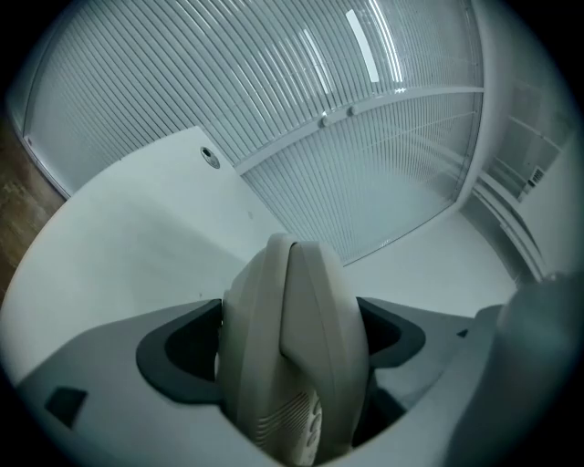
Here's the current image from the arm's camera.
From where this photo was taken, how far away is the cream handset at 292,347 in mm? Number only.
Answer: 52
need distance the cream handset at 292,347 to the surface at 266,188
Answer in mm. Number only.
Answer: 510
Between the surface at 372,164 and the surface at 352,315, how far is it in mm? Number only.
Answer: 656
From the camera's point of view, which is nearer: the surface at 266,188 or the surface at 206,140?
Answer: surface at 206,140
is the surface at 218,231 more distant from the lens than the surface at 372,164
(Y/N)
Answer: N.
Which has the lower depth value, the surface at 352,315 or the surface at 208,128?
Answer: surface at 352,315
